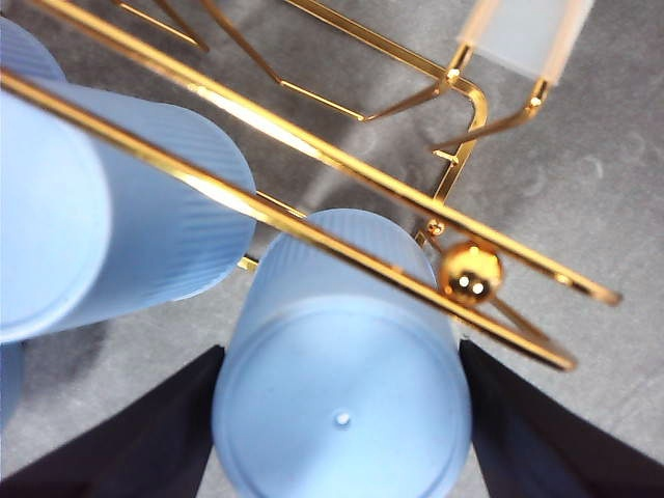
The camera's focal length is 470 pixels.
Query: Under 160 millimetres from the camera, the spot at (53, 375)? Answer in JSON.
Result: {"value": false}
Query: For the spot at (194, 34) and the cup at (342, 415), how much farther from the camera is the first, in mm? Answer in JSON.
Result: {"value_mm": 125}
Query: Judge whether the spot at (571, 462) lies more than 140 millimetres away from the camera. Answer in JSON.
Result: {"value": false}
